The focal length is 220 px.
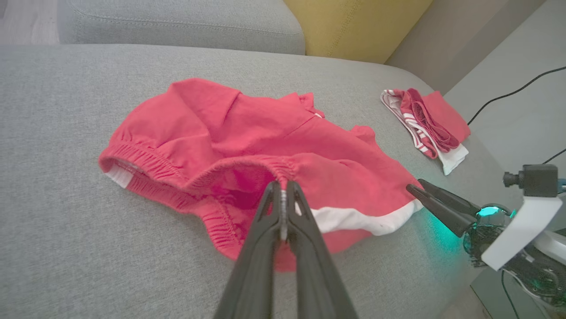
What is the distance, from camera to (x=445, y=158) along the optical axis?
38.8 centimetres

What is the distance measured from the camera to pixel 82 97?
223mm

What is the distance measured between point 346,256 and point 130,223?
8.20 inches

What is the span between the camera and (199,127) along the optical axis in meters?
0.194

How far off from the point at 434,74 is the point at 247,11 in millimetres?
607

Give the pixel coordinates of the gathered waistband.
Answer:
[283,174]

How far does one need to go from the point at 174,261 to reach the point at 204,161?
8.5 centimetres

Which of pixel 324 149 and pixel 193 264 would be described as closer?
pixel 193 264

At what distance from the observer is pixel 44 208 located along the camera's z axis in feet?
0.527

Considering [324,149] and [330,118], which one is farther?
[330,118]

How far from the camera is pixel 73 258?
15.2 cm

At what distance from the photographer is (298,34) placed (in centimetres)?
61.3

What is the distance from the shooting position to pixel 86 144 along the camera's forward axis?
7.73 inches

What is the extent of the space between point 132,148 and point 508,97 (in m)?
1.078

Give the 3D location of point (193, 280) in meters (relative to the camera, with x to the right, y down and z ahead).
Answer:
(-0.072, 0.090, 0.172)

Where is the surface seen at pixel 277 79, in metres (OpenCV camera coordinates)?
(-0.010, -0.146, 0.350)

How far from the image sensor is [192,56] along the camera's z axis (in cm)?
32.6
